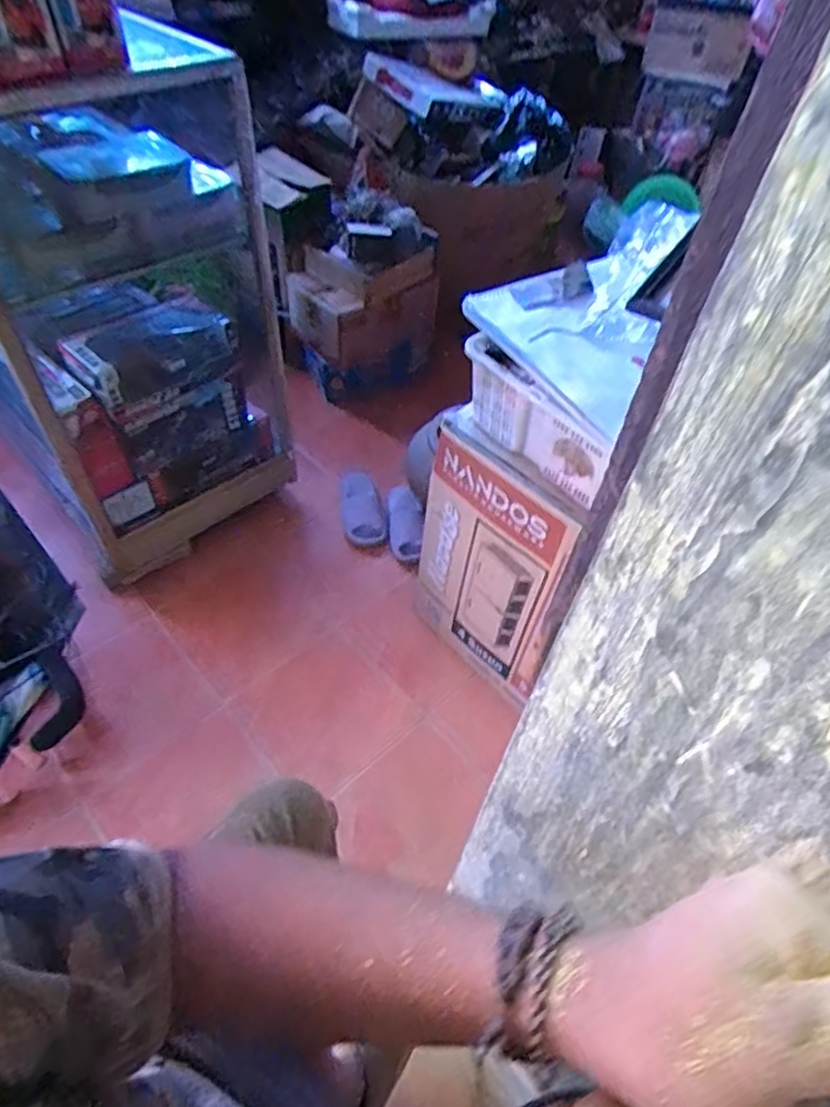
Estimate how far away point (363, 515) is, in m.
1.581
